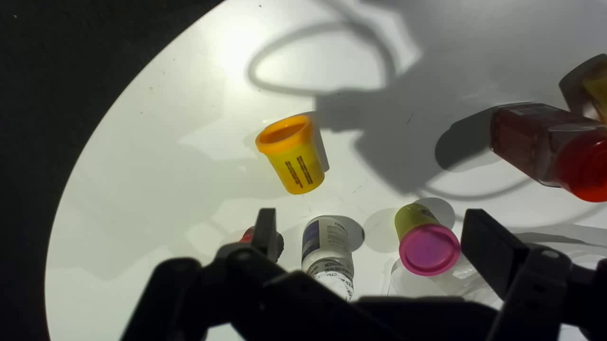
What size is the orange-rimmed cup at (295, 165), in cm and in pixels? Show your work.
True span ≈ 6.9 cm
Edge pixels: (282, 119), (303, 193)
Span in pixels = √((303 - 282)² + (193 - 119)²) = 77 px
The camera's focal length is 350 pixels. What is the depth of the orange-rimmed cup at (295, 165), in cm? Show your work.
Distance = focal length · true span / span in pixels = 350 · 6.9 / 77 = 31.4 cm
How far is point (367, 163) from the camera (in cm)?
33.2
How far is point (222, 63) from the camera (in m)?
0.296
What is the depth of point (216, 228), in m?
0.365
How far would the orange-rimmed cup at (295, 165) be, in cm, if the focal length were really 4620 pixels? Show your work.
Distance = focal length · true span / span in pixels = 4620 · 6.9 / 77 = 414.0 cm
